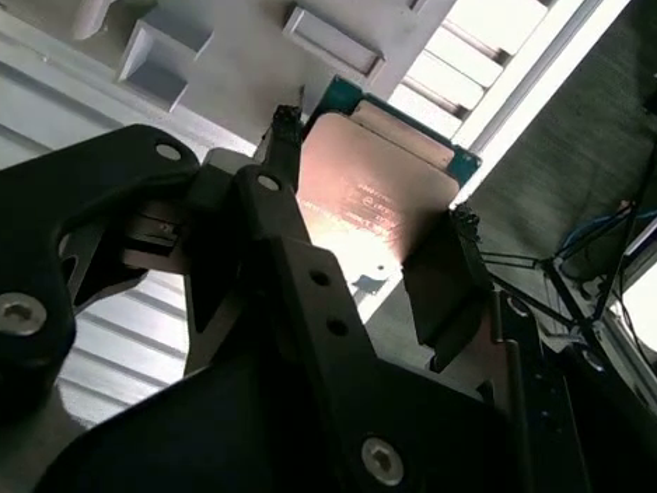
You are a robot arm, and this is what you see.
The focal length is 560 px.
Question: From the camera, how far is point column 192, row 139?
Answer: 35.4cm

Question: Find the cpu and give the pixel.
Answer: column 369, row 209

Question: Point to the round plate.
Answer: no round plate in this image

